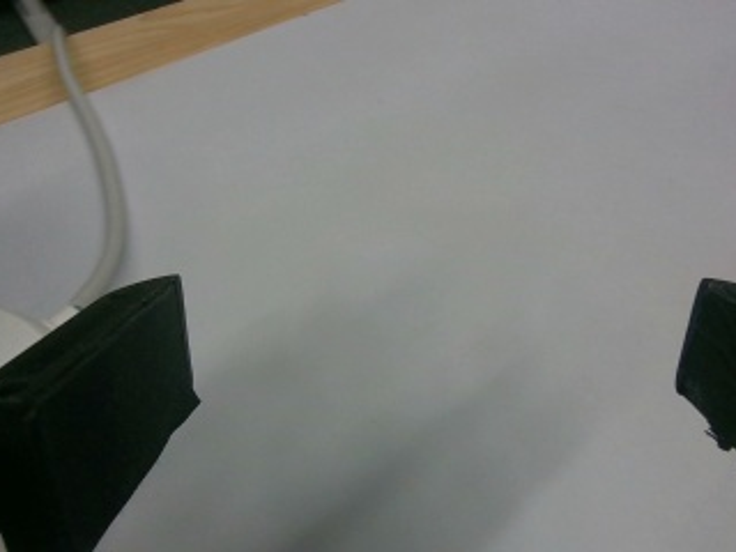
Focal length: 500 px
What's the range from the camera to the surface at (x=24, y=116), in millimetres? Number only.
295
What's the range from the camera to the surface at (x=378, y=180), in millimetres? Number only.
259
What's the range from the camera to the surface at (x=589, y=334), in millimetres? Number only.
213
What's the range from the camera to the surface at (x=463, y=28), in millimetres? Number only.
341
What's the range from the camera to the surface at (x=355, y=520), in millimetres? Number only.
170
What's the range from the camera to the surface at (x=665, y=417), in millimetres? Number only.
193
